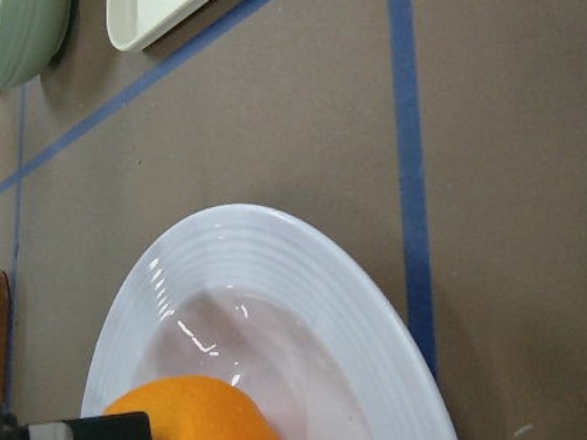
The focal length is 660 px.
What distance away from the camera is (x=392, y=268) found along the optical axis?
0.720 feet

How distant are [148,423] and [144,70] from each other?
23.7cm

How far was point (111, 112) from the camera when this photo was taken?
40.7 centimetres

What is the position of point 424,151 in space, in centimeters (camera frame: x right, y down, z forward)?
(4.2, -2.2, 21.6)

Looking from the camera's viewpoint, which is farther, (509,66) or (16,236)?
(16,236)

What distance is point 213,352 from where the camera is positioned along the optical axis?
0.262 meters

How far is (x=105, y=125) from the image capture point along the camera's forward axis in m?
0.412

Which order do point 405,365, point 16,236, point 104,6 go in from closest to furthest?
1. point 405,365
2. point 104,6
3. point 16,236

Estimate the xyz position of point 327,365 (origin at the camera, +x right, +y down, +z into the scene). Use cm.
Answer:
(1.1, 4.8, 21.3)

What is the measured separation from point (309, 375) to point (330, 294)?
0.048 metres

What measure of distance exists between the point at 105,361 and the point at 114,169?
0.138 meters

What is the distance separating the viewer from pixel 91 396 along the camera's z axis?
0.988 feet

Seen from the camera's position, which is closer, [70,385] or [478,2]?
[478,2]

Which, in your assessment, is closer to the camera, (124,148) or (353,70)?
(353,70)

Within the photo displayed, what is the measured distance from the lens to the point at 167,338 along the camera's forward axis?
0.273 metres

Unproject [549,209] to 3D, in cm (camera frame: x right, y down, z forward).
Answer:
(6.9, -0.3, 18.1)

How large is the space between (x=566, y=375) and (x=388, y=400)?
46 mm

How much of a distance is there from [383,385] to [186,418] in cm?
7.3

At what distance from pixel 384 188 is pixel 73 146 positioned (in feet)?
0.956

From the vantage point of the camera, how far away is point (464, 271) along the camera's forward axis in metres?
0.199

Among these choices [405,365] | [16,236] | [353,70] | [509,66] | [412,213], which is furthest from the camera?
[16,236]

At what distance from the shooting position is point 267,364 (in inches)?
9.62

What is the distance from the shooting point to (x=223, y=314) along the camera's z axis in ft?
0.819
